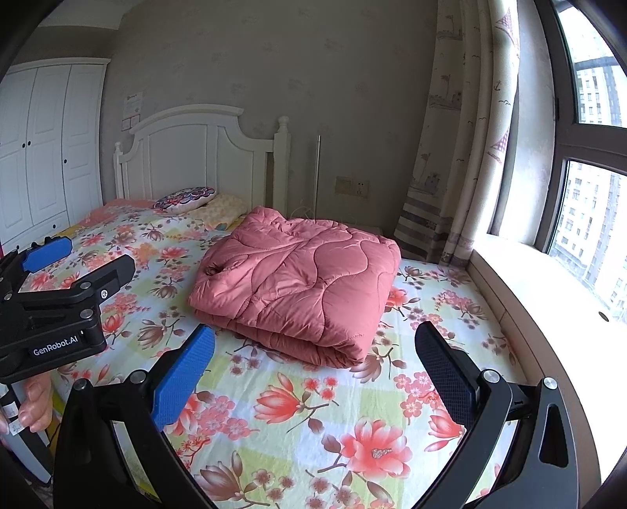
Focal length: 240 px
Prompt: In this picture, how far from the camera is the spot at pixel (123, 311)? A rough figure will do. Spell it out.
Response: thirty-one centimetres

Prompt: the spot at pixel (250, 460) further than 30 centimetres from cam
Answer yes or no.
Response: no

Prompt: Tell me the distance from the viewpoint to the spot at pixel (276, 172). A rough figure will do. Spell it out.
Response: one hundred twenty-six centimetres

Prompt: What's the spatial distance between the spot at pixel (250, 460) and the spot at pixel (176, 229)? A rough figure will do. Spell it out.
Response: sixty centimetres

Prompt: How far apart, point to point, are the spot at pixel (197, 165) and the spot at pixel (276, 172)? A rough figure will do. Spell it out.
Response: fifty-five centimetres

Prompt: Estimate the distance that separates the spot at pixel (342, 137) and the spot at pixel (123, 311). A rough figure will do. Spell it out.
Response: one hundred twenty-three centimetres

Prompt: Let me know the depth of the spot at pixel (176, 229). A rough figure will do. Spell it out.
Response: fifty-nine centimetres

